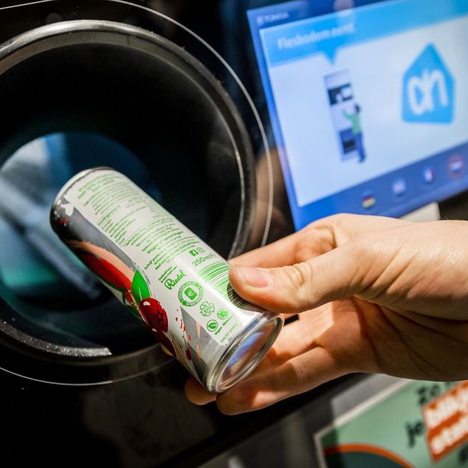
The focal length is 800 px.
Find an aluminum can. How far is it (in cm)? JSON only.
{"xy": [163, 275], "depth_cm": 38.0}
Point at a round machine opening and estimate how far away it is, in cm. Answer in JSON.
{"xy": [65, 138], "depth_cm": 48.9}
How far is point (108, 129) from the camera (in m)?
0.493
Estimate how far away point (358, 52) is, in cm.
49.6
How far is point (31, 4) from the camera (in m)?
0.396
